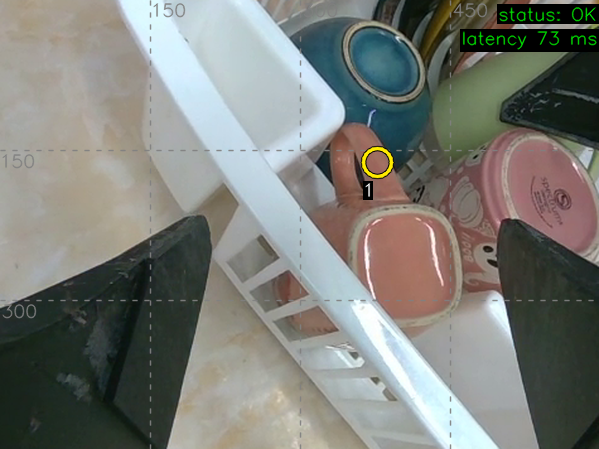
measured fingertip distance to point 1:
10.8 centimeters
